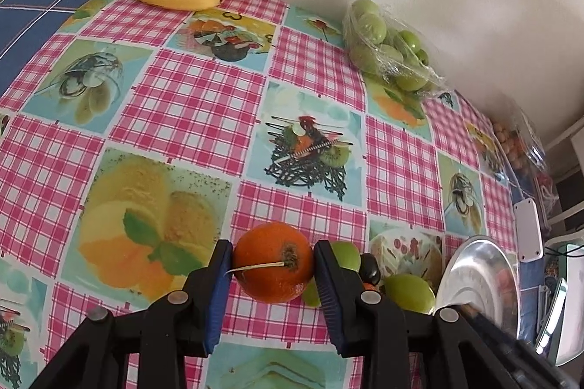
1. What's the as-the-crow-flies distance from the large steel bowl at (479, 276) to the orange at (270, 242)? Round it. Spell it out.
thirty-four centimetres
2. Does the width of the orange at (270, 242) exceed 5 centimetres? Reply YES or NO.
NO
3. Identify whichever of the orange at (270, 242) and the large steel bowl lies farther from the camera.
the large steel bowl
